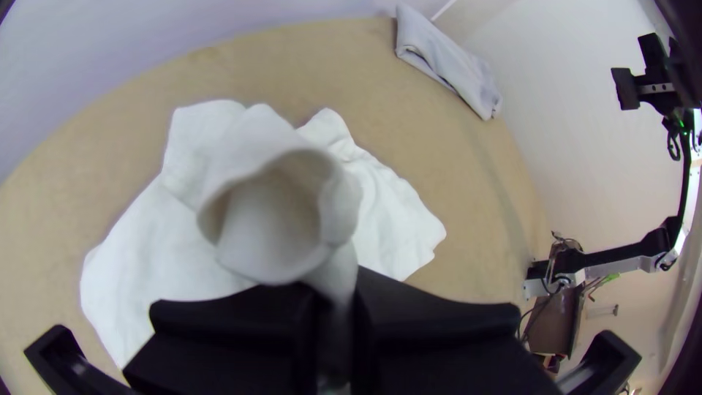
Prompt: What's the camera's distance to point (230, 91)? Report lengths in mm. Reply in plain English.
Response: 247 mm from the camera.

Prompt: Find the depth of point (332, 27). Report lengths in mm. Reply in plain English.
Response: 342 mm or so.

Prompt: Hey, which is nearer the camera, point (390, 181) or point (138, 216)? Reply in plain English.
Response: Point (138, 216) sits closer.

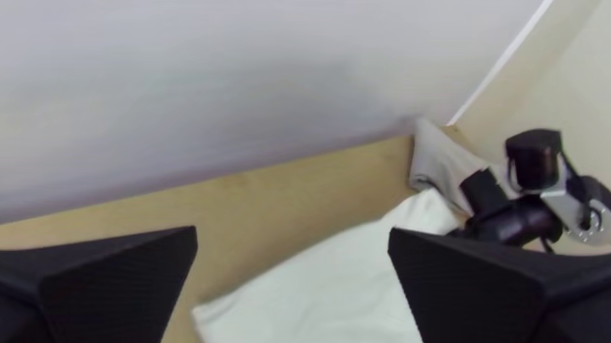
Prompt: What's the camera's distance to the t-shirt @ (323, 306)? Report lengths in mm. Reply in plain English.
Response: 404 mm from the camera.

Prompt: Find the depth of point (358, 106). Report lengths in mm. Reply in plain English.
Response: 662 mm or so.

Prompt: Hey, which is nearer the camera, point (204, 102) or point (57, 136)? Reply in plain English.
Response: Point (57, 136) sits closer.

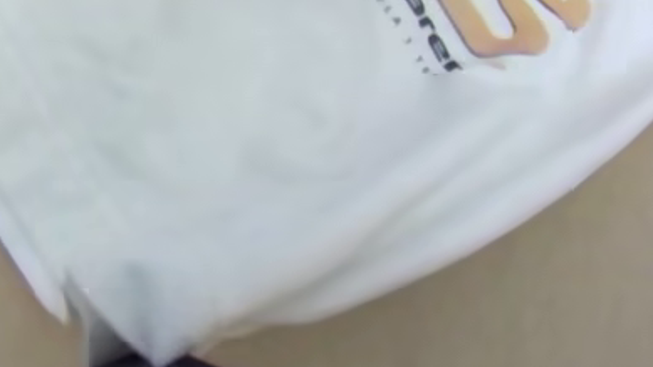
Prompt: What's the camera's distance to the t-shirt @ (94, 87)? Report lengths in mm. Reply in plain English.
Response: 169 mm from the camera.

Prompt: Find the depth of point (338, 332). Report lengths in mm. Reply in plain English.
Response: 202 mm or so.

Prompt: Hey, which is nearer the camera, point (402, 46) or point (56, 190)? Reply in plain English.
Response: Point (56, 190) sits closer.

